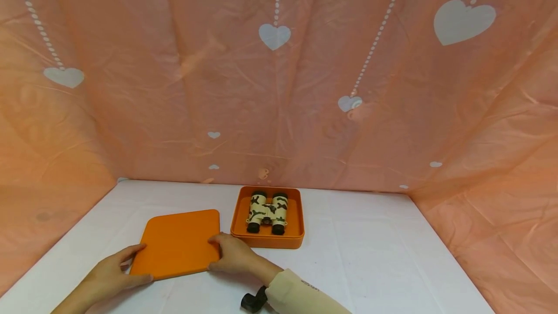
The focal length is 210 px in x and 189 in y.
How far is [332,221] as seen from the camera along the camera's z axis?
2.019 ft

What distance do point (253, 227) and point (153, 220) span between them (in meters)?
0.267

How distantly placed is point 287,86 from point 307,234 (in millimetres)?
431

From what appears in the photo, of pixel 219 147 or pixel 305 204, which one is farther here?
pixel 305 204

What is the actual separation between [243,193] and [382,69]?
50.8cm

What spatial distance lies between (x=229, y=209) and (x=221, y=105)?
335 mm

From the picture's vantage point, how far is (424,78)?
0.429 meters

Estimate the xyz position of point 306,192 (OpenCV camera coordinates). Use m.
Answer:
(0.085, 0.141, 0.726)

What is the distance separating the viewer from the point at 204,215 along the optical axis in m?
0.587

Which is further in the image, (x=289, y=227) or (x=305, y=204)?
(x=305, y=204)

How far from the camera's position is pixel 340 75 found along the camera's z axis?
0.453 metres

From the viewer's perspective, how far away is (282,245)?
516 millimetres

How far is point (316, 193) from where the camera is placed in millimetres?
726

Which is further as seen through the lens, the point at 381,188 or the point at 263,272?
the point at 381,188

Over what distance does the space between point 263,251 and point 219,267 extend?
0.425 ft

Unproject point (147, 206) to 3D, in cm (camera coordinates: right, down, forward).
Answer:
(-39.0, 16.4, 60.1)

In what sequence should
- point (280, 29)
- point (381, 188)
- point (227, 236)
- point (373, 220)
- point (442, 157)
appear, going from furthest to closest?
point (381, 188) > point (373, 220) > point (442, 157) > point (227, 236) > point (280, 29)

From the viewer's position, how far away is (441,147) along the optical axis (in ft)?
1.750

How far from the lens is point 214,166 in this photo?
2.108 feet

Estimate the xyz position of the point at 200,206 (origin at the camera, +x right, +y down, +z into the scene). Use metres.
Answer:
(-0.245, 0.167, 0.618)

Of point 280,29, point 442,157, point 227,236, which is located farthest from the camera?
point 442,157

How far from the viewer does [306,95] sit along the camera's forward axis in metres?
0.478

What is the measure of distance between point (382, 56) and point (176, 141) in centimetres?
54.3
